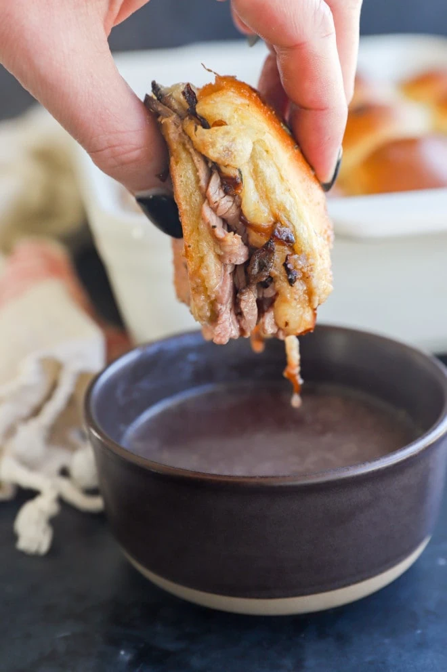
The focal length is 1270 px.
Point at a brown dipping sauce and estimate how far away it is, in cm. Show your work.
Position in the image: (269, 430)
Endpoints: (126, 432), (415, 428)
Size in the image = sqrt((415 - 126)**2 + (432 - 428)**2) = 289 px
True size ~ 8.9 cm
Depth = focal length * true size / size in the image = 1270 * 8.9 / 289 = 39.1 cm
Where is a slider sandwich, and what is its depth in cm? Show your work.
Position in the image: (242, 217)
Endpoints: (207, 87), (296, 404)
Size in the image = sqrt((296 - 207)**2 + (404 - 87)**2) = 329 px
True size ~ 8.2 cm
Depth = focal length * true size / size in the image = 1270 * 8.2 / 329 = 31.7 cm
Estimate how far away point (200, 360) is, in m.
0.419
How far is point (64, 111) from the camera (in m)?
0.296
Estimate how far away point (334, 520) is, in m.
0.324
